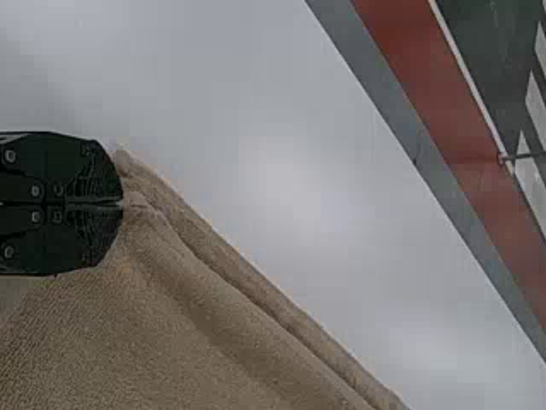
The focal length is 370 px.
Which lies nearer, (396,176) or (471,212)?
(396,176)

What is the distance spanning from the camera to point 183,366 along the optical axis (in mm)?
250

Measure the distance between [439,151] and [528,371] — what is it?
1986 millimetres

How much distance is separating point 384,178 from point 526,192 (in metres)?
4.002

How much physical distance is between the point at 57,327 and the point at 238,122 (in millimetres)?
196

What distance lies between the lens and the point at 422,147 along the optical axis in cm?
233.1

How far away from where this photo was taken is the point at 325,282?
1.179 ft

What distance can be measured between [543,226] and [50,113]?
481.5cm

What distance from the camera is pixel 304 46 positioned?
37.0 cm

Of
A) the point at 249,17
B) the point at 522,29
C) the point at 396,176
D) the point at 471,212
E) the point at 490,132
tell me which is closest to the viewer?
the point at 249,17

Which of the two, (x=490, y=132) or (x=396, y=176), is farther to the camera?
(x=490, y=132)

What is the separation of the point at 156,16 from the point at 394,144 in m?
0.321

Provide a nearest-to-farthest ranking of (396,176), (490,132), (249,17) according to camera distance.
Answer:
(249,17)
(396,176)
(490,132)

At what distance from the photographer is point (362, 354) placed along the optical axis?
390 mm

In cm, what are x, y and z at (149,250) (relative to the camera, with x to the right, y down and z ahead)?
(-8.1, 3.0, 23.6)

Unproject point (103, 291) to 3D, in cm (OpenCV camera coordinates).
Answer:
(-10.3, 5.3, 21.7)

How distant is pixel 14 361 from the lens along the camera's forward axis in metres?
0.186

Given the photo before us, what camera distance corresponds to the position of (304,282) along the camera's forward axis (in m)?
0.341

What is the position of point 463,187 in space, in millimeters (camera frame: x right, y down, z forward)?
(1347, -127, 2722)

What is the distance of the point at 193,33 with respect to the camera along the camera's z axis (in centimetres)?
28.2

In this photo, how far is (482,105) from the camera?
10.223 feet

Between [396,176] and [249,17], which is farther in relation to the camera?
[396,176]

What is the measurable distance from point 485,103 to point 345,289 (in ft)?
11.056
